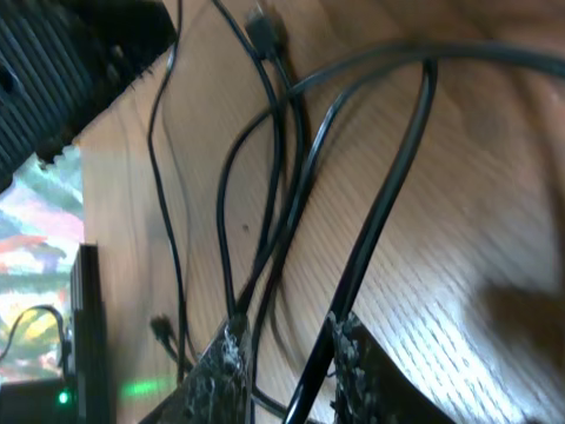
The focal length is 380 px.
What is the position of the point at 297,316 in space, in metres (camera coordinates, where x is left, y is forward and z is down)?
(-0.007, 0.169, 0.046)

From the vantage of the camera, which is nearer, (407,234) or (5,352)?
(407,234)

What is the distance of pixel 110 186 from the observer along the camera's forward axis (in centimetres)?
49.4

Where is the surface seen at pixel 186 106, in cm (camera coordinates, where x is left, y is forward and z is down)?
(7.8, 31.2, -8.6)

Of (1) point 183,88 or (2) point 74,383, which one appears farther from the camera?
(2) point 74,383

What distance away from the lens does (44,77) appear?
6.9 cm

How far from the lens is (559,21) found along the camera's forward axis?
0.328 ft

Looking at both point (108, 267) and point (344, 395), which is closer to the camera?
point (344, 395)

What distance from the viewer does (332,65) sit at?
17.2 centimetres

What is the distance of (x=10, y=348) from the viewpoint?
1.145 metres

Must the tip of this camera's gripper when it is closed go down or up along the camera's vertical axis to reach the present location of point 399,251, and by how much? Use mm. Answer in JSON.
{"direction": "up", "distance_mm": 21}

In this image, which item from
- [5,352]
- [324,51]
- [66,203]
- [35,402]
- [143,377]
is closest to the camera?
[324,51]

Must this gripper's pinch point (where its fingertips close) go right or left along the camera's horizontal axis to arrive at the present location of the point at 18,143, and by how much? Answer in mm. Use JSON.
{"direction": "left", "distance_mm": 51}

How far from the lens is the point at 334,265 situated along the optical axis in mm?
154

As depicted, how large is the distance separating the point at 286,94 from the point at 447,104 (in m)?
0.094

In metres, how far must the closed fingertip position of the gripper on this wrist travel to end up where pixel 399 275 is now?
0.054

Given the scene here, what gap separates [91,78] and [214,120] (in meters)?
0.196

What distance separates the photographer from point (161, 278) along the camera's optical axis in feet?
0.998

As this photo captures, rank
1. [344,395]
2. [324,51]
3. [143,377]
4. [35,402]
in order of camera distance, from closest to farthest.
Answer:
[344,395] → [324,51] → [143,377] → [35,402]

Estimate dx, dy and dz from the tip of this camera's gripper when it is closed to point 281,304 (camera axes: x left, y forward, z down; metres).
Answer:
(0.000, 0.083, 0.009)

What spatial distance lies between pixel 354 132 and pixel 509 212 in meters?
0.069

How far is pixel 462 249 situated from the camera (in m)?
0.114

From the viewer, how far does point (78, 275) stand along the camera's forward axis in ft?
1.595

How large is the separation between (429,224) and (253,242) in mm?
103

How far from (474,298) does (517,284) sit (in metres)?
0.012

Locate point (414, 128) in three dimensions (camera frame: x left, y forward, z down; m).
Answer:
(-0.045, 0.130, -0.028)

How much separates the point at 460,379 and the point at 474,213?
0.048 metres
